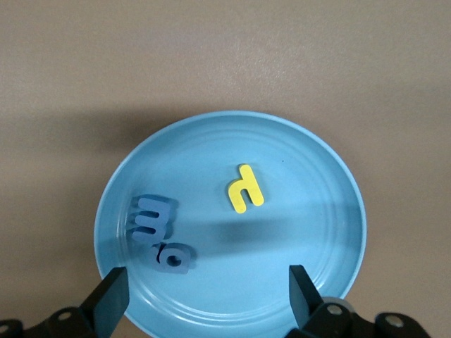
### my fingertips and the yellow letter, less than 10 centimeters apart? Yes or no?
yes

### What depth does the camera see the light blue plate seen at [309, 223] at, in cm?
Its depth is about 21.8 centimeters.

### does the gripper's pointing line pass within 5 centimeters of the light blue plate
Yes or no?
no

